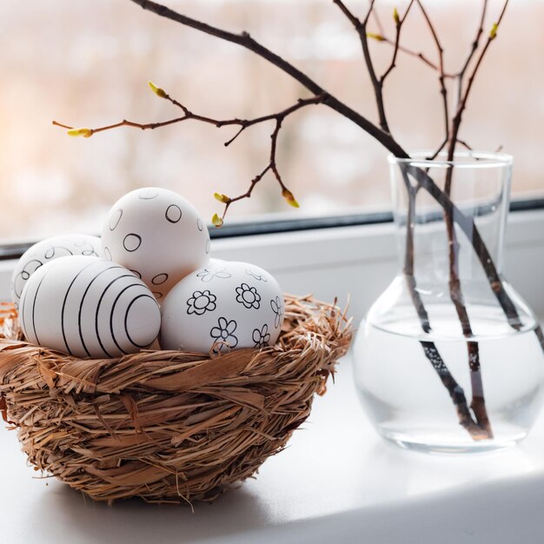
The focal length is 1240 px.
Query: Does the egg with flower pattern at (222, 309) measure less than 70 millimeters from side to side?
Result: yes
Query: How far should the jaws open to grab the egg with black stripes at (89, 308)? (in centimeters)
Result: 4.0 centimeters
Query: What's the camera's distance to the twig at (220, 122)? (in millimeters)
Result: 490 millimeters
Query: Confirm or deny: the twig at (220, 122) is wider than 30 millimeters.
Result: yes
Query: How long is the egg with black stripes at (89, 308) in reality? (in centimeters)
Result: 5.6 centimeters
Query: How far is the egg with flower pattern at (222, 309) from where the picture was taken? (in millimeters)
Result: 497 millimeters
